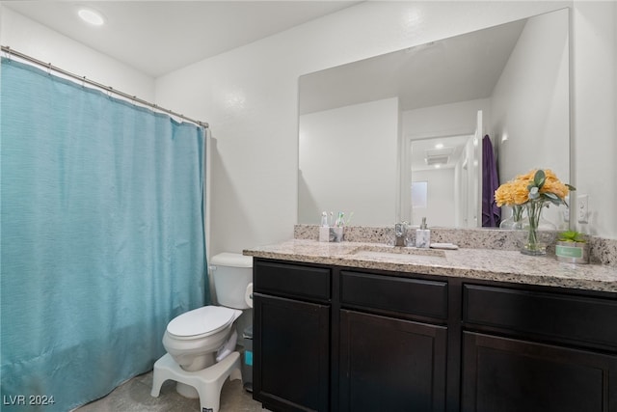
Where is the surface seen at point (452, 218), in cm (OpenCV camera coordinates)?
(84, 7, 142)

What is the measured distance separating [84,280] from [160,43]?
71.9 inches

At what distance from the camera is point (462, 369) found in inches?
34.8

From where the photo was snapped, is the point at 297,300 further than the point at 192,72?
No

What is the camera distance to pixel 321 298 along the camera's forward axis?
111cm

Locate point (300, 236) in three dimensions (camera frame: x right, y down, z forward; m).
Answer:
(-0.06, 0.22, 1.73)

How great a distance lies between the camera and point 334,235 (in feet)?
5.17

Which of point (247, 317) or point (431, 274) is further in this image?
point (247, 317)

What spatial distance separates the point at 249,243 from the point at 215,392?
95 cm

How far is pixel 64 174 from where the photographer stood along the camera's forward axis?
130 cm

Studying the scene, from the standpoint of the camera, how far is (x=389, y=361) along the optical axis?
3.24ft

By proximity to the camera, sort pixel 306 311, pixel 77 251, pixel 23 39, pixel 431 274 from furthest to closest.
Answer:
pixel 23 39 > pixel 77 251 > pixel 306 311 > pixel 431 274

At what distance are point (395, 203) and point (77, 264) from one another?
1868 millimetres

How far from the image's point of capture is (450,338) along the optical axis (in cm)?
90

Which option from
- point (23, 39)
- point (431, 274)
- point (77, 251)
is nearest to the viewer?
point (431, 274)

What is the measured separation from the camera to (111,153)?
149 centimetres

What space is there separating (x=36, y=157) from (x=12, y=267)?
532 millimetres

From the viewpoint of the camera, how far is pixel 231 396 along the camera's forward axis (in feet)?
4.85

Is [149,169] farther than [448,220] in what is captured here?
Yes

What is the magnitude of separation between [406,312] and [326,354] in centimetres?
42

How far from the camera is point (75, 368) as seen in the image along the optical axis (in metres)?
1.34

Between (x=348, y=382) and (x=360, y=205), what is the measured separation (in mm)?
976

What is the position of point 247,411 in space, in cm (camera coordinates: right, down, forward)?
(-34, 115, 136)
